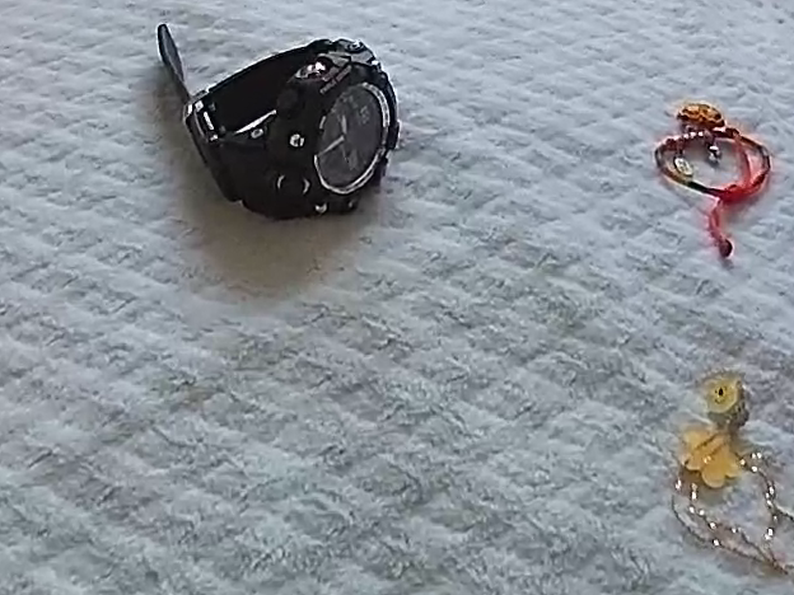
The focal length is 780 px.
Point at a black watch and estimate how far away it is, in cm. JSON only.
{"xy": [297, 134], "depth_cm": 23.0}
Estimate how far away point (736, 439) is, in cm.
21.1
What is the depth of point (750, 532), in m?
0.193
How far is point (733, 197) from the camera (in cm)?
27.2
